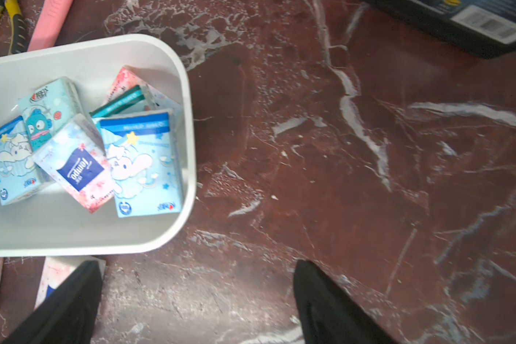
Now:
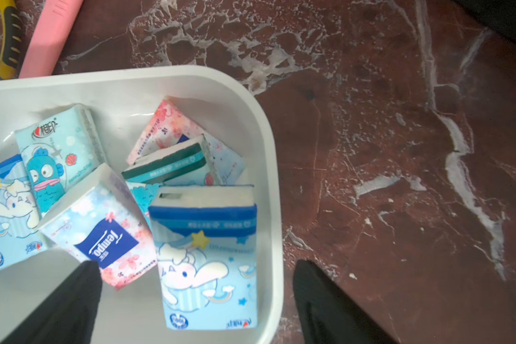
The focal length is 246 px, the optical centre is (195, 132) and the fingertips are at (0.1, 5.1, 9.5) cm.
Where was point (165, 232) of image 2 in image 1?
[110, 135]
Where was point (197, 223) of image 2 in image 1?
[129, 126]
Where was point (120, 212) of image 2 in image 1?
[89, 144]
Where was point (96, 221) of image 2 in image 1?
[71, 150]
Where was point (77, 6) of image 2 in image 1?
[65, 10]
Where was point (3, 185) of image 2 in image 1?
[8, 138]
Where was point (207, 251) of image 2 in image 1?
[137, 147]
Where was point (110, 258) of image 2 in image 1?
[83, 182]
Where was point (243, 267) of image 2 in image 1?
[162, 158]
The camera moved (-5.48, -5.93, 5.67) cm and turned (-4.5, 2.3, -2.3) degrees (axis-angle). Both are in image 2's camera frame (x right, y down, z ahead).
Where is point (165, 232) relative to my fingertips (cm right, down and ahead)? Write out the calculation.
Match in image 1: (110, 135)
Lens distortion: small
With the camera's turn undone = (110, 135) rotated by (4.5, -2.3, 2.3) degrees = (99, 112)
Disparity in y = 112 - 232 = -120 px
Pixels from centre = 112 - 132 = -20 px
Depth = (focal length × move down - pixels from centre × move ahead) / disparity = (246 × (-5.93) - (-20) × 5.67) / (-120) = (-1458.78 - (-113.4)) / (-120) = -1345.38 / (-120) = 11.2 cm
Right of the camera ≈ -1.4 cm
Down from the camera ≈ 4.2 cm
From the fingertips = (right, down, depth) - fingertips = (-1.4, 4.2, 11.2) - (0.1, 5.1, 9.5) = (-1.5, -0.9, 1.7) cm
If I closed now, would that point be between the fingertips? no
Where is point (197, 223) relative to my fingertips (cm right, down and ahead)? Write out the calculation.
Match in image 1: (129, 126)
Lens distortion: small
With the camera's turn undone = (129, 126) rotated by (4.5, -2.3, 2.3) degrees = (119, 104)
Disparity in y = 104 - 223 = -119 px
Pixels from centre = 104 - 132 = -28 px
Depth = (focal length × move down - pixels from centre × move ahead) / disparity = (246 × (-5.93) - (-28) × 5.67) / (-119) = (-1458.78 - (-158.76)) / (-119) = -1300.02 / (-119) = 10.9 cm
Right of the camera ≈ 0.1 cm
Down from the camera ≈ 3.7 cm
From the fingertips = (right, down, depth) - fingertips = (0.1, 3.7, 10.9) - (0.1, 5.1, 9.5) = (0.0, -1.4, 1.4) cm
If I closed now, would that point be between the fingertips? no
